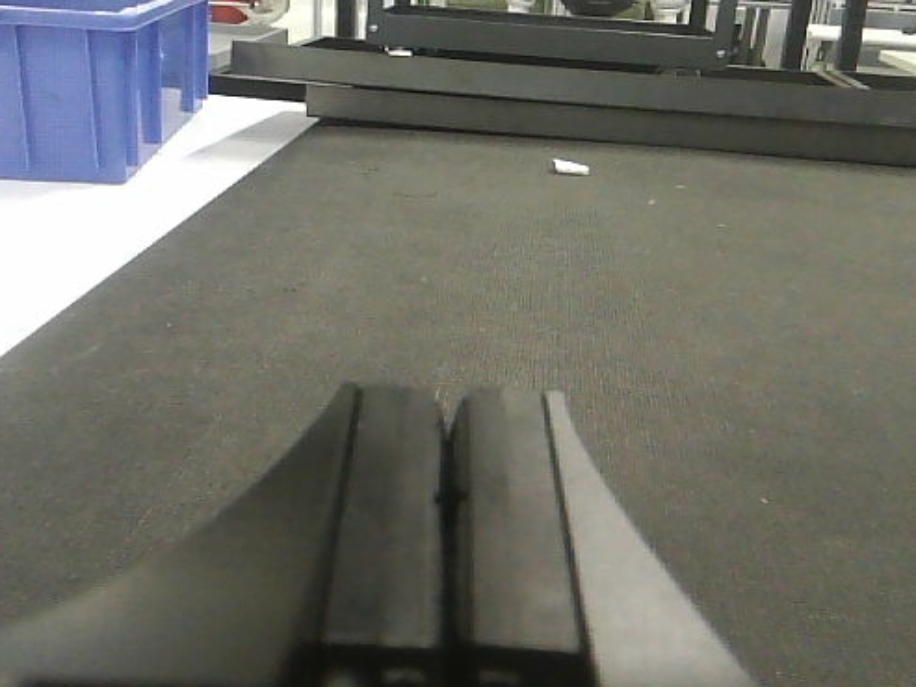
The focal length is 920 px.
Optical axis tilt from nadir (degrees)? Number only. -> 65
